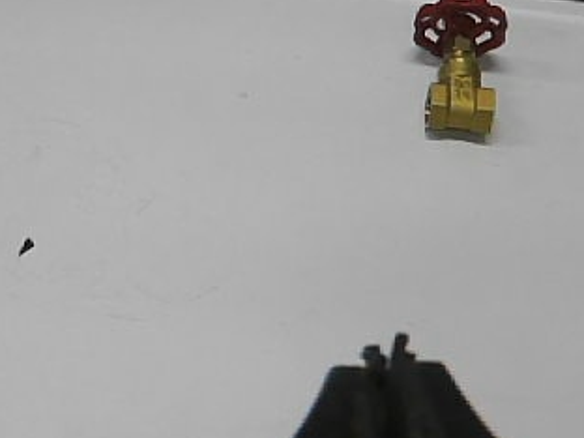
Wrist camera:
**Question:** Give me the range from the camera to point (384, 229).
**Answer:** ~17.4 inches

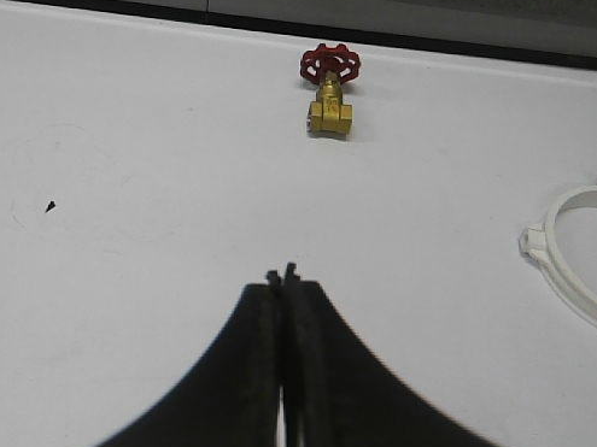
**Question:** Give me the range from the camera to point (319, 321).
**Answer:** ~4.2 inches

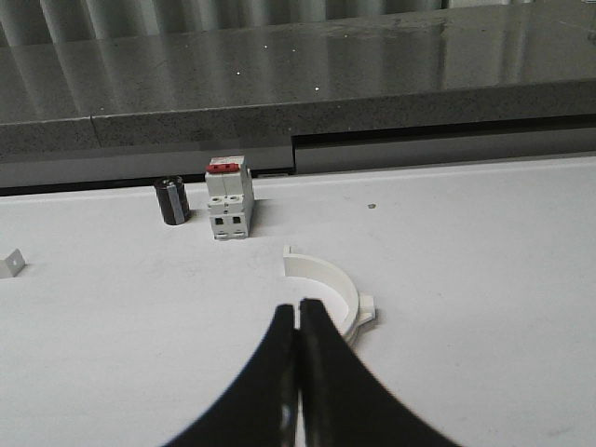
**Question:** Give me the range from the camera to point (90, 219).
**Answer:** ~20.7 inches

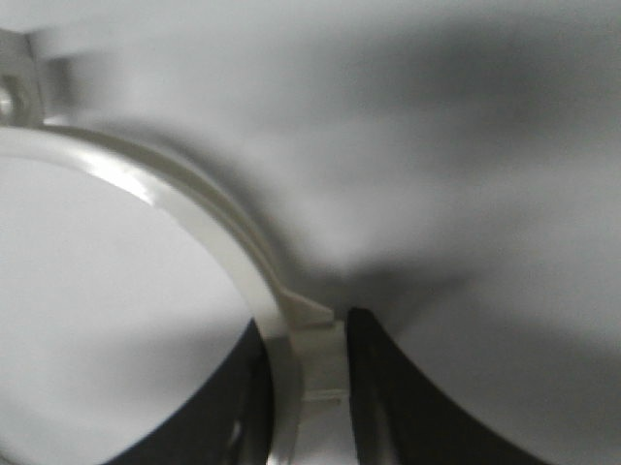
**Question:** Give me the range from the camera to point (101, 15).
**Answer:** ~4.6 inches

